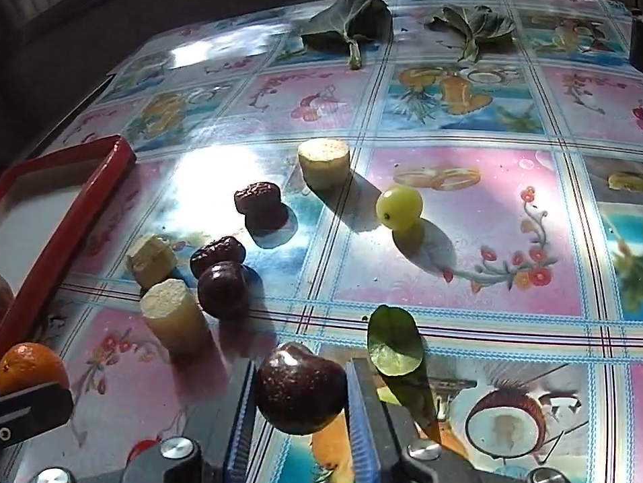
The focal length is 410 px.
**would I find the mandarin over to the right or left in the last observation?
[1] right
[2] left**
[2]

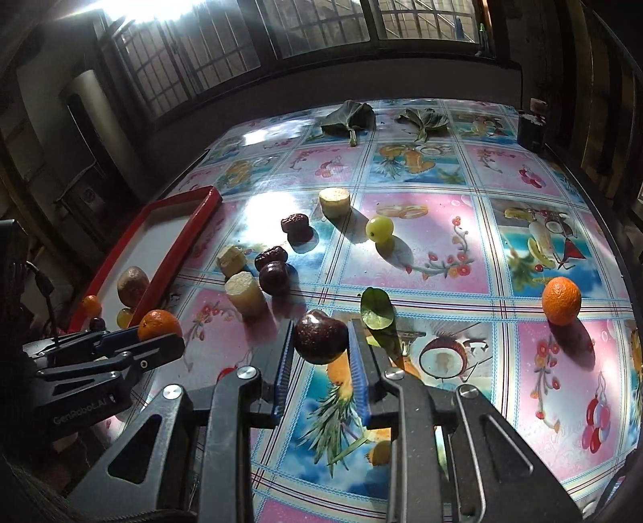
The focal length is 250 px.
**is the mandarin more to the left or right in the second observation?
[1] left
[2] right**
[1]

